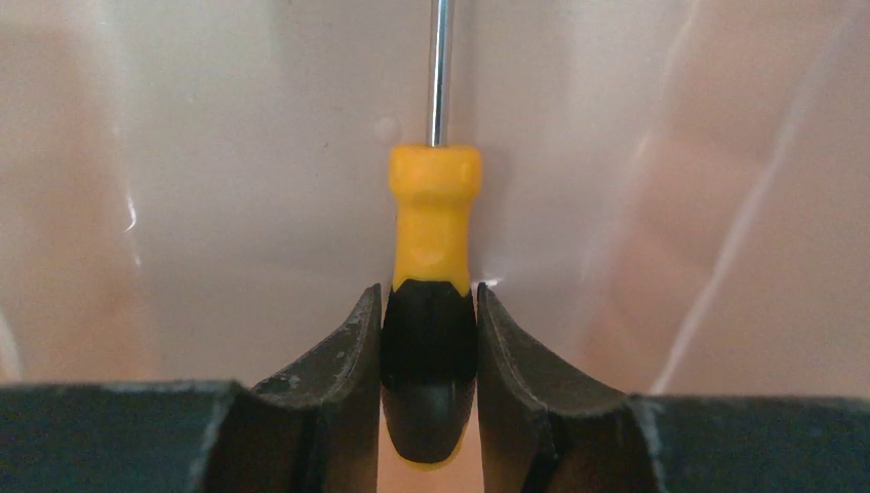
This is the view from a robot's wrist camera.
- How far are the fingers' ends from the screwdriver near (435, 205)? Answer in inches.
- around 1.4 in
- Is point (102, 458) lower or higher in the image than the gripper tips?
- lower
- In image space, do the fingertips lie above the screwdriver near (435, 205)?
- no
